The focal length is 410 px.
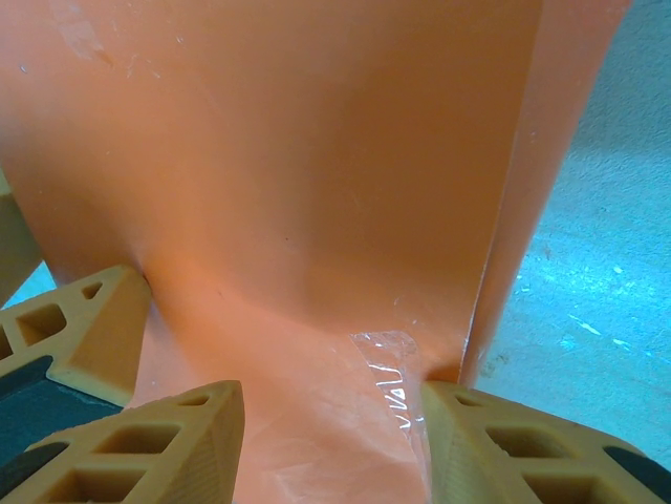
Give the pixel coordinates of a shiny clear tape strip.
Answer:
(388, 378)

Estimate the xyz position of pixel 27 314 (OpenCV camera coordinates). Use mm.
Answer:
(-81, 17, 109)

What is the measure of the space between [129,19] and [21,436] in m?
0.099

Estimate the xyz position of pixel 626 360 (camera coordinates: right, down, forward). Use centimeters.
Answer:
(9.9, 3.7, 13.8)

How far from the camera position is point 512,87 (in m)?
0.061

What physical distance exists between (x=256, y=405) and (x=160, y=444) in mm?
56

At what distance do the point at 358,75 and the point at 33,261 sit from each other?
0.157 m

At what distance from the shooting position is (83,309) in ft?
0.363

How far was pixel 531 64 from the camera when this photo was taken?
0.059m

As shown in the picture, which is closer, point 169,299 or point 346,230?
point 346,230

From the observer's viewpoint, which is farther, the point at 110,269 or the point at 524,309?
the point at 524,309

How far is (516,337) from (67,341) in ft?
0.474

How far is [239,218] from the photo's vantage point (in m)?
0.096

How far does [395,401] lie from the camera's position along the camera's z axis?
0.332ft

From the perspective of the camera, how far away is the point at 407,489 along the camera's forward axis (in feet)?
0.391

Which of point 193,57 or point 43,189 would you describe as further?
point 43,189

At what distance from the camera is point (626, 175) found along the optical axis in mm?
113

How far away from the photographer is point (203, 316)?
120 mm
